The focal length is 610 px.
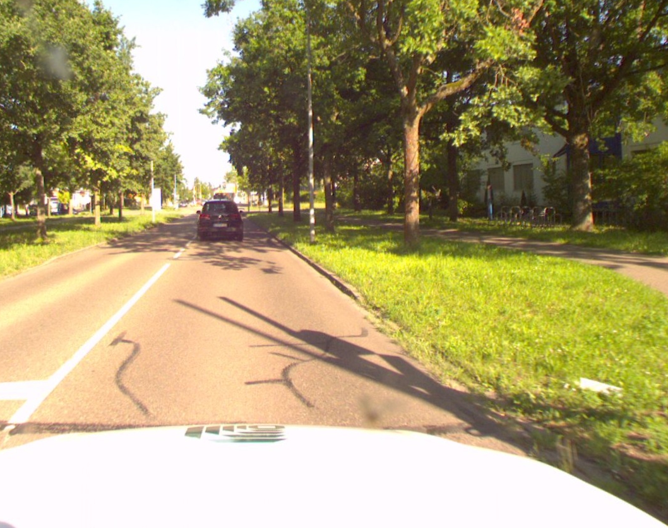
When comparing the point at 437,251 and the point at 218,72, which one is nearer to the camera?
the point at 437,251

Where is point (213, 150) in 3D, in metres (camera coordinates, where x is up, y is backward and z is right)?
(9.65, -51.12, -10.63)

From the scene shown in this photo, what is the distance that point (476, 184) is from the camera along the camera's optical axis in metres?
43.9

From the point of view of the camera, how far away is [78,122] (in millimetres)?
23455

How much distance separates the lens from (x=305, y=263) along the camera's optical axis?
16.0 m

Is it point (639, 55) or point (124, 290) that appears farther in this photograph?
point (639, 55)

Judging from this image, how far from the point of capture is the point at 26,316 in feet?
26.2

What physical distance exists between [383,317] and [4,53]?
9.26 meters

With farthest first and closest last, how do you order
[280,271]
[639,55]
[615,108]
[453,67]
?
[453,67], [615,108], [639,55], [280,271]

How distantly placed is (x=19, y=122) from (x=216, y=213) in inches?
359

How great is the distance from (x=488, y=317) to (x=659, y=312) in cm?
191

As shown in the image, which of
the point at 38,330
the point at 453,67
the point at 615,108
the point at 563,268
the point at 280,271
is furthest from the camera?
the point at 453,67

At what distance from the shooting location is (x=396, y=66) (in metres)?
15.2

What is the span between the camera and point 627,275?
41.4 ft

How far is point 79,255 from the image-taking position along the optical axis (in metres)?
19.1

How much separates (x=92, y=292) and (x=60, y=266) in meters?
6.31

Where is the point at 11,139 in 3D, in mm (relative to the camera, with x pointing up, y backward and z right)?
(4859, -22368, -13038)

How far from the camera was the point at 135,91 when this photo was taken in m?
36.0

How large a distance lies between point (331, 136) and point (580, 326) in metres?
16.1

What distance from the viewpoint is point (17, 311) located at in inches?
331

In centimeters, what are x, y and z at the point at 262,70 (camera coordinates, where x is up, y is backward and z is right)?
(670, -2080, -261)

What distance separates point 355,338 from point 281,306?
2239mm

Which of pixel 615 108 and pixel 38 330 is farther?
pixel 615 108
